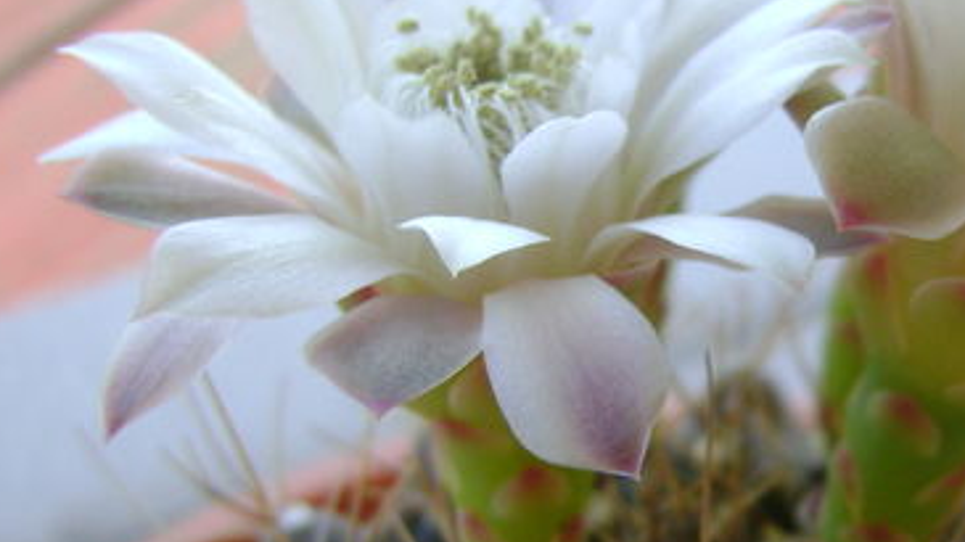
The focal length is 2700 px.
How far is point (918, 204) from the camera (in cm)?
13.8
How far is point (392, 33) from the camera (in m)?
0.15
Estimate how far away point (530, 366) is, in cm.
13.6
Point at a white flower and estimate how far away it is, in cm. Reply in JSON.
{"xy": [458, 157], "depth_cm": 14.1}
